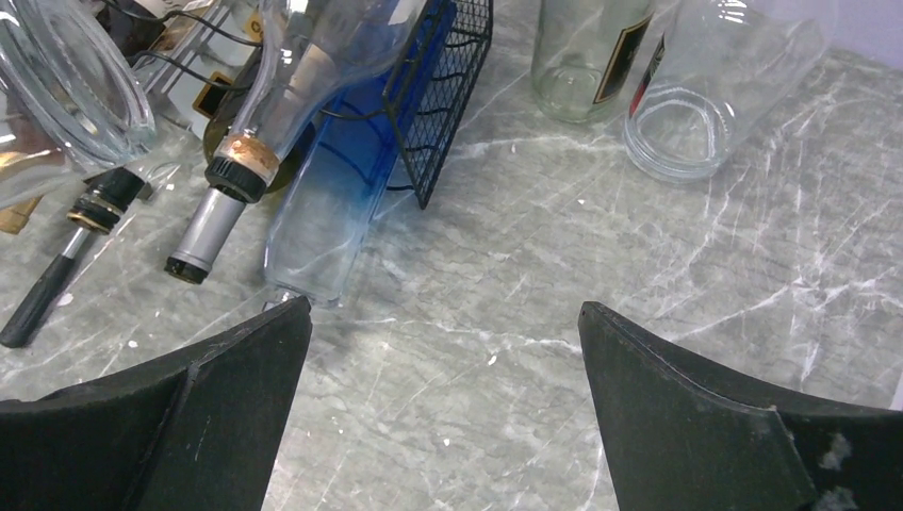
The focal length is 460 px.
Suppose a robot labels objects in order along a horizontal pass, and the black handle gets an earlier label than the black cap @ (233, 178). Did it start at the right or left?
Left.
In image terms, which way, left or right, should the gripper shift to go from the black cap @ (233, 178) over to the black handle?
Left.
Pulled directly away from the camera, would the black cap @ (233, 178) lead the way ahead of the black handle?
No.
If pixel rows were numbered from the bottom of the photo upward, which of the black cap @ (233, 178) or the black handle would sit on a higher-numbered row?
The black cap.
In the OpenGL convention, where the camera looks down the negative z axis, which object has the more negative z value, the black handle or the black cap @ (233, 178)?
The black handle.
